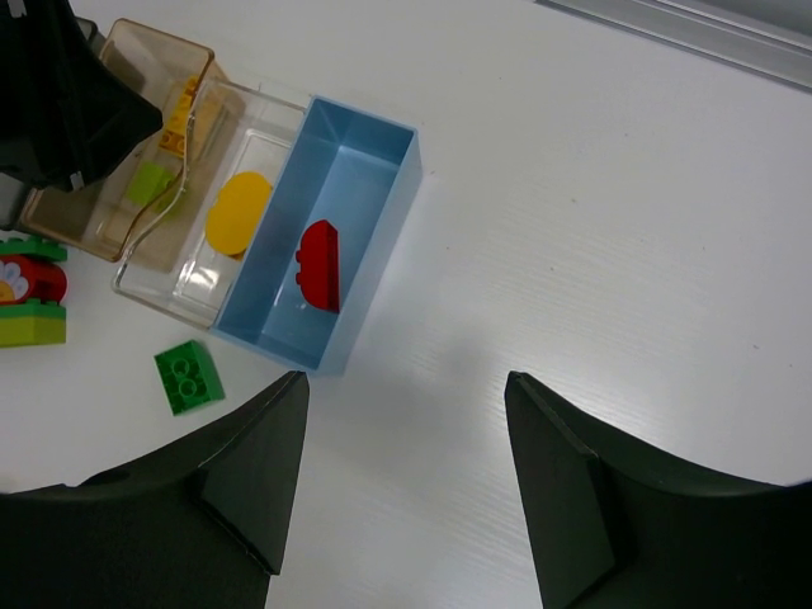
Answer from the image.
Input: Is the green brick located at [187, 371] wider than a width of 2 cm? Return a boolean.
Output: True
Input: Keeping the camera still, which direction would the green brick located at [187, 371] have to move to be centred left-to-right in the image? Answer left or right.
Output: Right
Input: Someone wants to drag the blue bin located at [350, 174] to the green brick located at [187, 371]. Do they drag it right or left in the picture?
Output: Left
Input: If someone slid the blue bin located at [350, 174] over to the green brick located at [187, 371], would it travel up or down in the frame?
Output: Down
